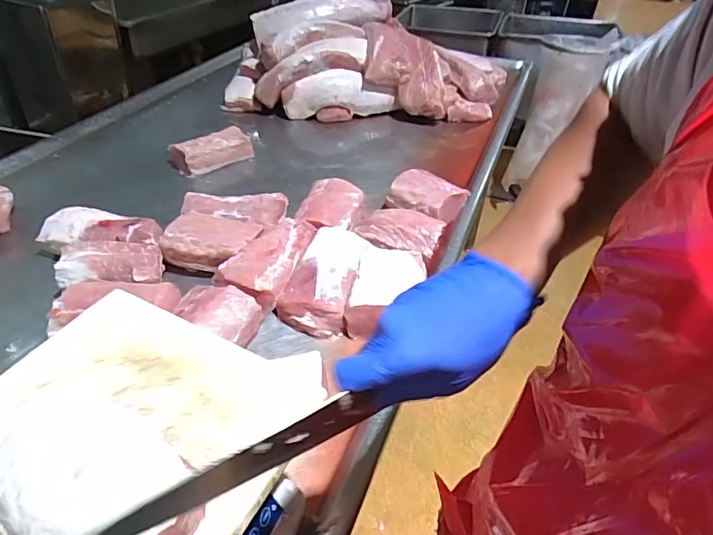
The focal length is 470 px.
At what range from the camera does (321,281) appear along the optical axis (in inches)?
30.96

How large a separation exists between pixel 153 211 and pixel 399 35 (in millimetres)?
959

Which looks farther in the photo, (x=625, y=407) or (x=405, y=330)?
(x=405, y=330)

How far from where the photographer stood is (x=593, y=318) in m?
0.255

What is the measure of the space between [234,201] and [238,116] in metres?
0.690

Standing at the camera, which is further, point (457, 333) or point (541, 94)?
point (541, 94)

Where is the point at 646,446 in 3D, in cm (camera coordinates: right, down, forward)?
(11.3, 7.0, 19.1)

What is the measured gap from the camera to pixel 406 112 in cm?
148.4

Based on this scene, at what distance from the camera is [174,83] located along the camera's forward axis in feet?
5.625

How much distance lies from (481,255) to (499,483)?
147mm

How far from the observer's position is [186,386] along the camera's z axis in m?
0.478

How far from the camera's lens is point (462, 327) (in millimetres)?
315

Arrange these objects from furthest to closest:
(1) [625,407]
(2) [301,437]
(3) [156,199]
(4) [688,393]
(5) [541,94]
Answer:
1. (5) [541,94]
2. (3) [156,199]
3. (2) [301,437]
4. (1) [625,407]
5. (4) [688,393]

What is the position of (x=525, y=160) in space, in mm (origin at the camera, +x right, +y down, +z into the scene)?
(890, -566, 2562)

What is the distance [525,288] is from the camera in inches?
12.66

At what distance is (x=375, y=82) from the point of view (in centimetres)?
145.3

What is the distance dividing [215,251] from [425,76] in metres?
0.911

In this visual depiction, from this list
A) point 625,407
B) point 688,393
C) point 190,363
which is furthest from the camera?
point 190,363

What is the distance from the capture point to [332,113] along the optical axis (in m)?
1.470

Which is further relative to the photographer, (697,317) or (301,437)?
(301,437)

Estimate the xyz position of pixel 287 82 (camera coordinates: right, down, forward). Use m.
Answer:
(-0.212, -0.560, 1.423)

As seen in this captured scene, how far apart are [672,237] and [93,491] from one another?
1.278 feet

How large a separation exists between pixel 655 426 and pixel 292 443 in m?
0.203
